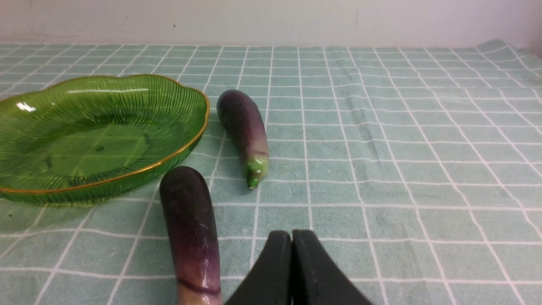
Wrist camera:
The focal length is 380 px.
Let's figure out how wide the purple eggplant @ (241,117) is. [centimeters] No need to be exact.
I'd put it at 4 centimeters.
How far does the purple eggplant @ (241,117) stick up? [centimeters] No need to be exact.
I'd say 4 centimeters.
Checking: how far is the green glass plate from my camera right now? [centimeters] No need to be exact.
Its depth is about 46 centimeters.
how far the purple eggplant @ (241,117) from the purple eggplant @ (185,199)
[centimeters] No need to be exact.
Just about 15 centimeters.
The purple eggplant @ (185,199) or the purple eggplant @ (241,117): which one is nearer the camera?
It looks like the purple eggplant @ (185,199) is nearer.
